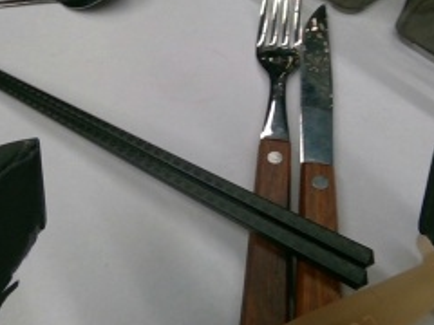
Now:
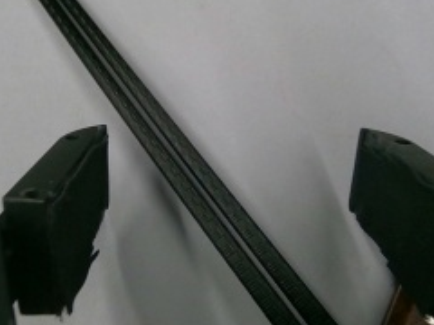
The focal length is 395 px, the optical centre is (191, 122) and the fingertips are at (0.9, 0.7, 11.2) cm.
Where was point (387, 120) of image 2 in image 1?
[227, 85]
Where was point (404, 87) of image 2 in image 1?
[232, 66]
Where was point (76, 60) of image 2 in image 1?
[29, 111]
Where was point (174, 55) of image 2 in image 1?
[92, 91]
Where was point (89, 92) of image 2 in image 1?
[42, 128]
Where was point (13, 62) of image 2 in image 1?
out of view
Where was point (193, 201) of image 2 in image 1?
[146, 161]
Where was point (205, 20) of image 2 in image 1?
[105, 69]
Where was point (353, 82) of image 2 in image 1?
[203, 72]
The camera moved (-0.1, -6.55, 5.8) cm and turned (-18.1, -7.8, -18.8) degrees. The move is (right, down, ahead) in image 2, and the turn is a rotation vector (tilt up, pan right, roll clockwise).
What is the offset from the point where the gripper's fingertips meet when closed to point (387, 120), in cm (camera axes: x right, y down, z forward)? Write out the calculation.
Same point in image 1: (227, 85)
Lens distortion: small
With the camera's turn undone = (227, 85) rotated by (18.1, 7.8, 18.8) degrees = (320, -25)
Parallax in y = -25 - 120 = -145 px
Pixels from centre = -25 - 122 = -147 px
Depth = (focal length · move down - pixels from centre · move ahead) / parallax = (395 · (-6.55) - (-147) · 5.8) / (-145) = (-2587.25 - (-852.6)) / (-145) = -1734.65 / (-145) = 12.0 cm
Right of the camera = (x - centre x) · depth / focal length = (387 - 191) · 12.0 / 395 = 6.0 cm
Down from the camera = (y - centre y) · depth / focal length = (120 - 122) · 12.0 / 395 = -0.1 cm
From the fingertips = (right, down, depth) - fingertips = (6.0, -0.1, 12.0) - (0.9, 0.7, 11.2) = (5.1, -0.8, 0.8) cm
Between the fingers? no
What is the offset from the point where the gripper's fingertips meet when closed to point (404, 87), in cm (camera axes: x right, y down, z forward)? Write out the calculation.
Same point in image 1: (232, 66)
Lens distortion: small
With the camera's turn undone = (232, 66) rotated by (18.1, 7.8, 18.8) degrees = (334, -45)
Parallax in y = -45 - 87 = -132 px
Pixels from centre = -45 - 122 = -167 px
Depth = (focal length · move down - pixels from centre · move ahead) / parallax = (395 · (-6.55) - (-167) · 5.8) / (-132) = (-2587.25 - (-968.6)) / (-132) = -1618.65 / (-132) = 12.3 cm
Right of the camera = (x - centre x) · depth / focal length = (404 - 191) · 12.3 / 395 = 6.6 cm
Down from the camera = (y - centre y) · depth / focal length = (87 - 122) · 12.3 / 395 = -1.1 cm
From the fingertips = (right, down, depth) - fingertips = (6.6, -1.1, 12.3) - (0.9, 0.7, 11.2) = (5.7, -1.8, 1.1) cm
Between the fingers? no
